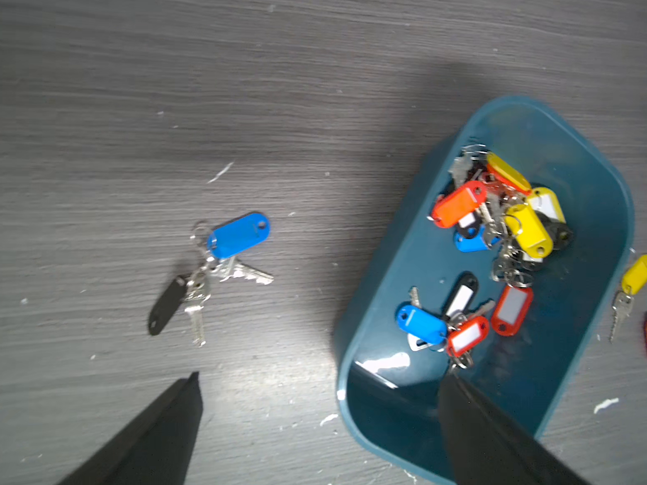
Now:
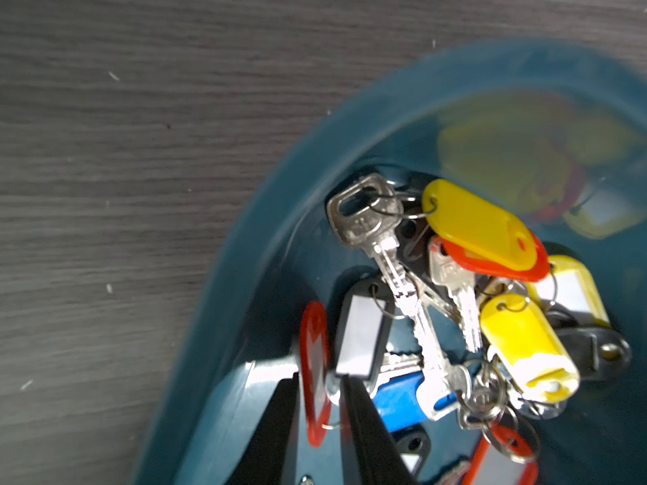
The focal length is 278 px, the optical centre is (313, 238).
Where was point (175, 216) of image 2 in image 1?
[354, 145]
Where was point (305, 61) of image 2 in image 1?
[406, 87]
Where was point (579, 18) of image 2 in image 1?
[515, 71]
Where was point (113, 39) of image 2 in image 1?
[341, 78]
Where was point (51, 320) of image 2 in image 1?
[305, 185]
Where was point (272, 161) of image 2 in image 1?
[392, 124]
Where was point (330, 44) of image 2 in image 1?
[415, 81]
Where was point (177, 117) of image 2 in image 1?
[359, 106]
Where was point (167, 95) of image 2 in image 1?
[356, 98]
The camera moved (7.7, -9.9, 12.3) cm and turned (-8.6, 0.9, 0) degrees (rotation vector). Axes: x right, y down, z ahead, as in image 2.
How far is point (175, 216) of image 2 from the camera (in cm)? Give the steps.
In image 1: (354, 145)
Lens distortion: small
With the camera's turn undone = (354, 145) rotated by (8.6, -0.9, 0) degrees = (352, 96)
Parallax in x = 352 - 175 = 177 px
Pixels from centre = 352 - 313 = 39 px
Depth = (focal length × move right - pixels from centre × move ahead) / parallax = (278 × 7.7 - 39 × 12.3) / 177 = (2140.6 - 479.7) / 177 = 1660.9 / 177 = 9.4 cm
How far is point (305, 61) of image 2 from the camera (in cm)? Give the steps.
In image 1: (406, 87)
Lens distortion: small, but non-square pixels can throw off triangulation
Depth ≈ 9.1 cm
